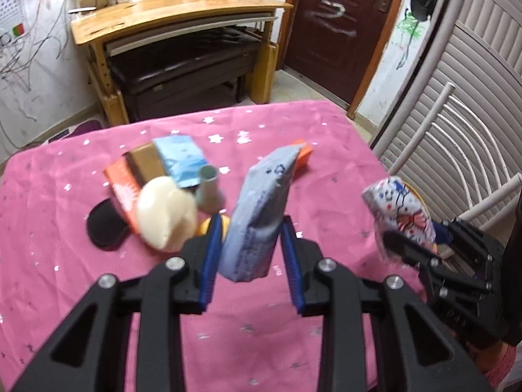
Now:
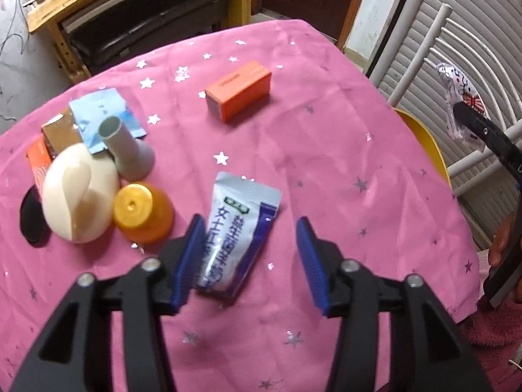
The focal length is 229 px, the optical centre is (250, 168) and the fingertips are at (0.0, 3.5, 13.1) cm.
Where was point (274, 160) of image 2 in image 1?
[310, 212]
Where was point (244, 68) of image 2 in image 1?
[294, 144]
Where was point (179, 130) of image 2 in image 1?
[244, 182]
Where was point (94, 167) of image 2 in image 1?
[186, 199]
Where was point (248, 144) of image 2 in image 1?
[293, 199]
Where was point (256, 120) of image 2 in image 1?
[298, 183]
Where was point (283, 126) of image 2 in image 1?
[316, 189]
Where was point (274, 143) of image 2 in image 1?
[310, 200]
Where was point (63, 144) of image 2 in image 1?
[153, 173]
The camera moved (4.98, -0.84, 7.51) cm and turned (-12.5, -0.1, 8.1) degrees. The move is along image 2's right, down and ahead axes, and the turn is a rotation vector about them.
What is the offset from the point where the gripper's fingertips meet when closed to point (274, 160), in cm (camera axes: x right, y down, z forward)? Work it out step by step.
In image 1: (310, 212)
Lens distortion: too large to triangulate
Estimated depth ≈ 16.8 cm
Right of the camera = (x − centre x) × depth ÷ focal length = (274 − 250) × 16.8 ÷ 229 = 1.8 cm
Down from the camera = (y − centre y) × depth ÷ focal length = (160 − 168) × 16.8 ÷ 229 = -0.6 cm
Offset = (right, down, depth) − fingertips = (1.8, -0.6, 16.8) − (0.0, 3.5, 13.1) = (1.8, -4.1, 3.7) cm
Between the fingers? no
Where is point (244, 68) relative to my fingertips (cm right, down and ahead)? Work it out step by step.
In image 1: (294, 144)
Lens distortion: small
Corrected for the turn = (294, 144) rotated by (12.5, 0.1, -8.1) degrees = (289, 85)
Disparity in x = 289 − 244 = 45 px
Pixels from centre = 289 − 250 = 39 px
Depth = (focal length × move right − pixels from centre × move ahead) ÷ disparity = (229 × 4.98 − 39 × 7.51) ÷ 45 = (1140.42 − 292.89) ÷ 45 = 847.53 ÷ 45 = 18.8 cm
Right of the camera ≈ -0.6 cm
Down from the camera ≈ -8.8 cm
Offset = (right, down, depth) − fingertips = (-0.6, -8.8, 18.8) − (0.0, 3.5, 13.1) = (-0.6, -12.3, 5.7) cm
Between the fingers? no
